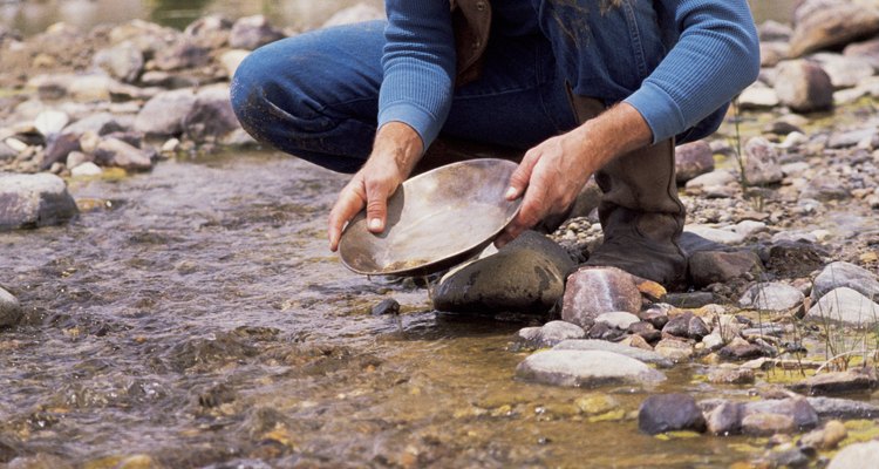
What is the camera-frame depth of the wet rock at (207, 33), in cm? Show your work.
Edge pixels: (183, 31), (229, 31)
Real size across the line of sight: about 34.0 cm
Size in pixels = 229 - 183 = 46 px
Focal length: about 1190 px
Depth = focal length * real size / size in pixels = 1190 * 34.0 / 46 = 879.6 cm
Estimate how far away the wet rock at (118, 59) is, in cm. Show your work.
Edge pixels: (92, 61), (144, 61)
Real size across the line of sight: about 35.9 cm
Size in pixels = 144 - 92 = 52 px
Depth = focal length * real size / size in pixels = 1190 * 35.9 / 52 = 821.6 cm
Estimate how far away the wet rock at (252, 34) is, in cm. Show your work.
Edge pixels: (228, 45), (273, 26)
Real size across the line of sight: about 35.0 cm
Size in pixels = sqrt((273 - 228)^2 + (45 - 26)^2) = 49 px
Depth = focal length * real size / size in pixels = 1190 * 35.0 / 49 = 850.0 cm
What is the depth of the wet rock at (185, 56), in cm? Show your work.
Edge pixels: (151, 60), (210, 52)
Real size across the line of sight: about 41.0 cm
Size in pixels = sqrt((210 - 151)^2 + (60 - 52)^2) = 60 px
Depth = focal length * real size / size in pixels = 1190 * 41.0 / 60 = 813.2 cm
